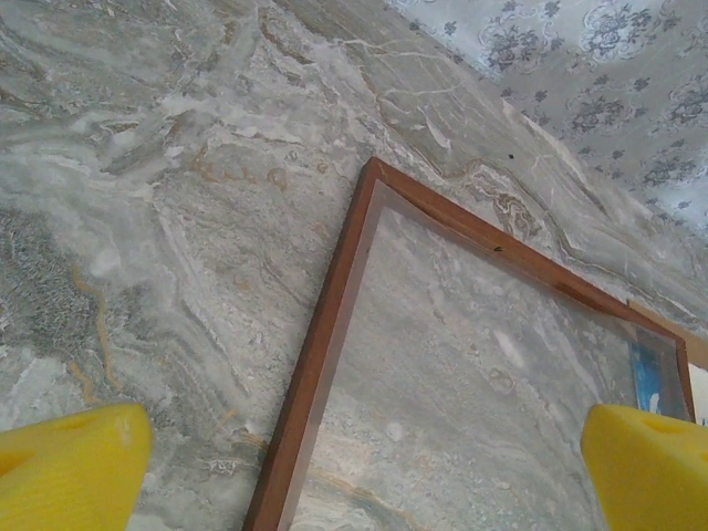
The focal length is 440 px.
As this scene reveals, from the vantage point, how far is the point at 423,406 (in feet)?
0.863

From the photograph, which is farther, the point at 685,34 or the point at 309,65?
the point at 685,34

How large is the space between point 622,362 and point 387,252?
0.239m

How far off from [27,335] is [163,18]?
0.209 meters

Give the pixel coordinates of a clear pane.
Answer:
[465,366]

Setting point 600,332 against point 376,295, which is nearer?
point 376,295

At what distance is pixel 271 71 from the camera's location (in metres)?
0.300

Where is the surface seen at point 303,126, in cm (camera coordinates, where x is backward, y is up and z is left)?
(-29.7, 9.5, 3.8)

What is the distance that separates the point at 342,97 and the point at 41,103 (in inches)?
7.38

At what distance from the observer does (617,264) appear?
41.9 cm

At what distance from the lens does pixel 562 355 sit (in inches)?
13.27

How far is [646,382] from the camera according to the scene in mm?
374

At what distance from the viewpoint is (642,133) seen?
442mm

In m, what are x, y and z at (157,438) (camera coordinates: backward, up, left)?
(-0.193, -0.077, 0.091)

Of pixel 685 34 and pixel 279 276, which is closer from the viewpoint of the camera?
pixel 279 276

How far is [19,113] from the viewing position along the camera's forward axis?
0.702ft

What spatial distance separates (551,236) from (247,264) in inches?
10.84

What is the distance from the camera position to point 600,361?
1.167ft
